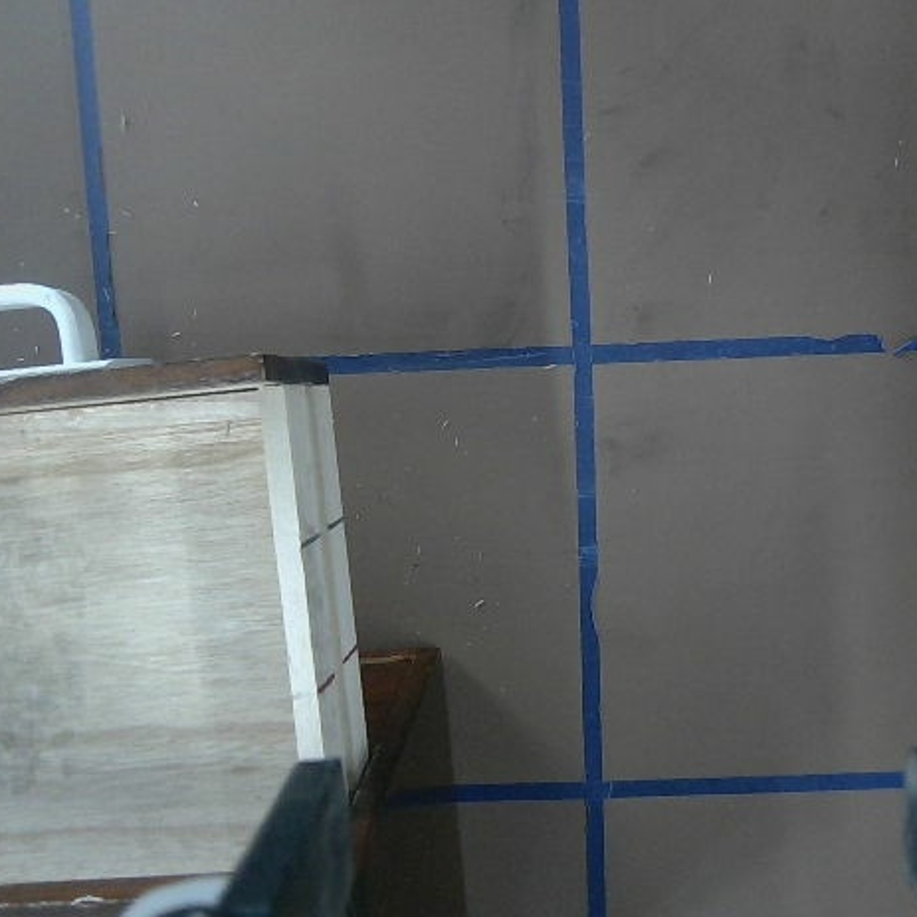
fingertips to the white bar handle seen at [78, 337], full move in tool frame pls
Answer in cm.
left 18.1 cm, up 7.8 cm, forward 17.3 cm
